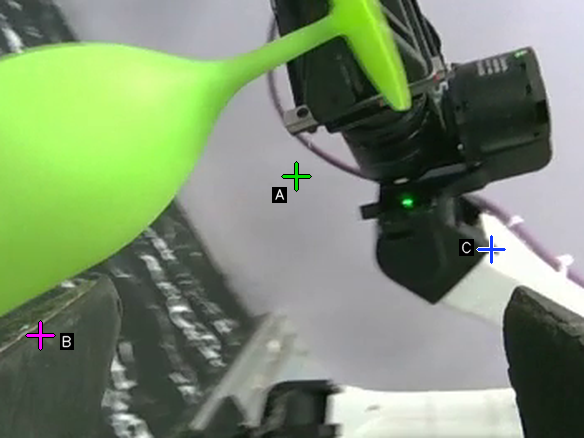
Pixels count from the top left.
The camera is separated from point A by 31.2 inches.
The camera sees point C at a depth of 16.5 inches.
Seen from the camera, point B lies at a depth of 4.4 inches.
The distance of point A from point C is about 15.8 inches.
